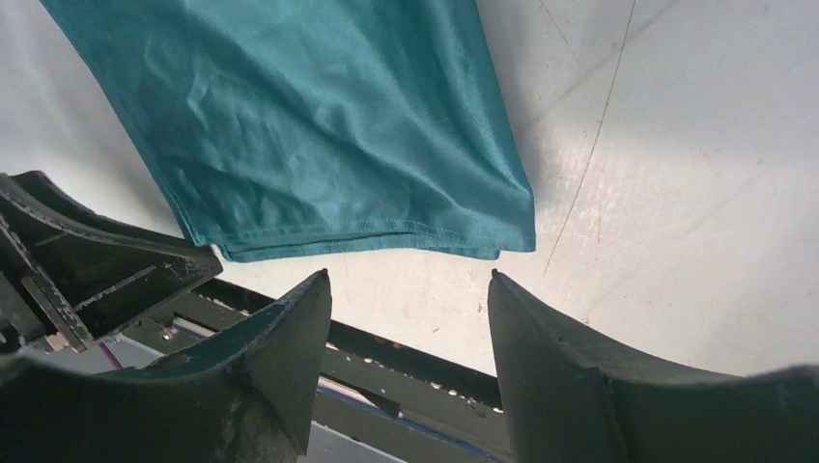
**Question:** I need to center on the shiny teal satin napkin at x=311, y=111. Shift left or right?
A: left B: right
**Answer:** A

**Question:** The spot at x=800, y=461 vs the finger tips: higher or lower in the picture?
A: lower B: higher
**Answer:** A

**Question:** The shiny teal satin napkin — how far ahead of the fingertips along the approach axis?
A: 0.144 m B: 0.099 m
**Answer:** B

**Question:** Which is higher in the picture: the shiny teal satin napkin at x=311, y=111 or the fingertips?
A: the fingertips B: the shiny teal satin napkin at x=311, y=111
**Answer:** B

